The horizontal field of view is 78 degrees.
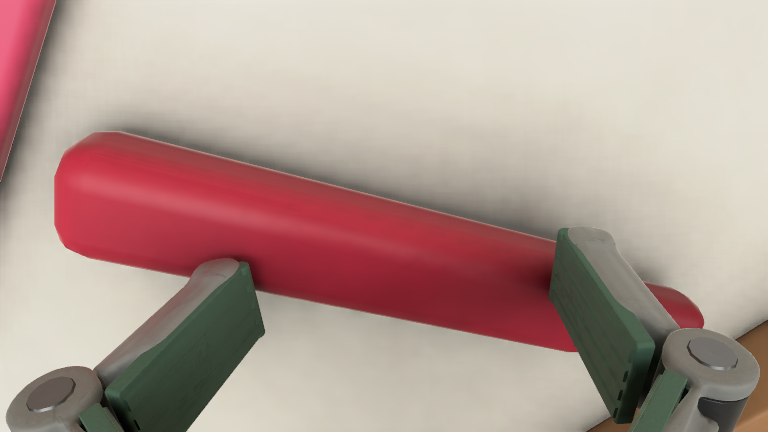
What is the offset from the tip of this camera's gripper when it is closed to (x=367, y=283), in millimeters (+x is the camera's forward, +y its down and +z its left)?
(-1, 3, 6)

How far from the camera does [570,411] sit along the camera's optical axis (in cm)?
21.1

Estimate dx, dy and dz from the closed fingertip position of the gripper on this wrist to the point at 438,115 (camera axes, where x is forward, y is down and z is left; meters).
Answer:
(0.004, -0.046, -0.015)

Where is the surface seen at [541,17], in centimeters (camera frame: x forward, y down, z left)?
(12.9, -5.4, -4.3)

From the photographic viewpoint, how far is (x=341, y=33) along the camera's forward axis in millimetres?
127

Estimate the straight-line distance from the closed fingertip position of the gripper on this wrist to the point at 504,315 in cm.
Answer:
3.9

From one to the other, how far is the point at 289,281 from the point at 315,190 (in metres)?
0.026

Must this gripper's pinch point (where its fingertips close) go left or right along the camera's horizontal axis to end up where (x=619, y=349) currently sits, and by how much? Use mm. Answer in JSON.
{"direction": "right", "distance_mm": 48}

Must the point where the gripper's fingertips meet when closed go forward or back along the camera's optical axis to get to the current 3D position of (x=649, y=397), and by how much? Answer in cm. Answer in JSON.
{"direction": "back", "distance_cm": 5.2}

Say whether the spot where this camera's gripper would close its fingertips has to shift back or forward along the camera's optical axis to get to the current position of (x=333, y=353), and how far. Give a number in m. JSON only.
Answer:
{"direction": "forward", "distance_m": 0.047}

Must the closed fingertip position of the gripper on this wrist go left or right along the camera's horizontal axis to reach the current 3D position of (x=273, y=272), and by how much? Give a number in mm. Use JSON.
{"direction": "left", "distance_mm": 31}

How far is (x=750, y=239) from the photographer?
17.2cm

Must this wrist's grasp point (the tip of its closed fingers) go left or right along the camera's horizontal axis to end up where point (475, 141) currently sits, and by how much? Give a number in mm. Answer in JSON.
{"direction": "right", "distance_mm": 27}

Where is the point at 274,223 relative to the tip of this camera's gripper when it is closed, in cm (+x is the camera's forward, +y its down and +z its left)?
(-1.2, -1.4, 3.0)

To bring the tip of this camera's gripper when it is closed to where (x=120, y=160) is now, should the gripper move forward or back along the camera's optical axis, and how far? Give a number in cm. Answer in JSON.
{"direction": "back", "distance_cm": 1.9}

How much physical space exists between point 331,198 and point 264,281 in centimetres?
3.0

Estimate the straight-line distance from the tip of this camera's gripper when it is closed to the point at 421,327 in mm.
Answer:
53

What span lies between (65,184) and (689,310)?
184mm

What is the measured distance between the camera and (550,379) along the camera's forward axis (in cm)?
19.9

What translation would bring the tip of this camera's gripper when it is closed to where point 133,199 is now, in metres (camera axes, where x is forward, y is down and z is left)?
(-0.019, -0.020, 0.063)
